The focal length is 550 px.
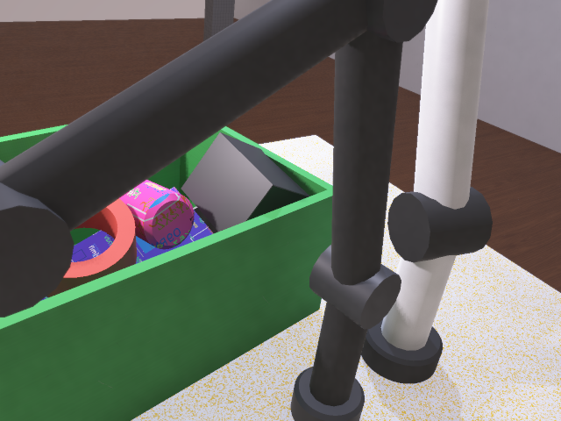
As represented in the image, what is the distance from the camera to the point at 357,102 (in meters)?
0.338

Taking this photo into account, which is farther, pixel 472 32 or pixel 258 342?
pixel 258 342

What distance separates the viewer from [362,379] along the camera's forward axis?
59.7 centimetres

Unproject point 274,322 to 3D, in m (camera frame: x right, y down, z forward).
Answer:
(-0.007, 0.127, 0.625)

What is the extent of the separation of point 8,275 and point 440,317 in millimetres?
583

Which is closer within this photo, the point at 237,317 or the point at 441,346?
the point at 237,317

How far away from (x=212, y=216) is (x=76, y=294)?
0.207m

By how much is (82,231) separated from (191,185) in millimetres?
215

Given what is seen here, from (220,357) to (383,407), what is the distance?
0.177 metres

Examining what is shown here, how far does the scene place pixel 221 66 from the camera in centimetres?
26.0

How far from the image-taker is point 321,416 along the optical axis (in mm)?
509

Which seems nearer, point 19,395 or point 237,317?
point 19,395

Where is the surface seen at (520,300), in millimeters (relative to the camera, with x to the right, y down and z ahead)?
(330, 124, 754)

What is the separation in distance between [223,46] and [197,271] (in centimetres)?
26.7

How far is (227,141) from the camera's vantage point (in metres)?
0.597

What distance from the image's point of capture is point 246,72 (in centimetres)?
26.4

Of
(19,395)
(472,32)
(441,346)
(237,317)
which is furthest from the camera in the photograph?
(441,346)

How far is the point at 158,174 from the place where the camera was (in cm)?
78.6

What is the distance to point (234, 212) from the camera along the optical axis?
57.9 cm

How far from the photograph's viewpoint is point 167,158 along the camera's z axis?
0.260 meters

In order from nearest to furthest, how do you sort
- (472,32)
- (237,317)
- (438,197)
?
(472,32) → (438,197) → (237,317)

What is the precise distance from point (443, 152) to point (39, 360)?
14.86 inches

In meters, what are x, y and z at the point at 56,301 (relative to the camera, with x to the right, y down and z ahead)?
(-0.164, 0.067, 0.402)
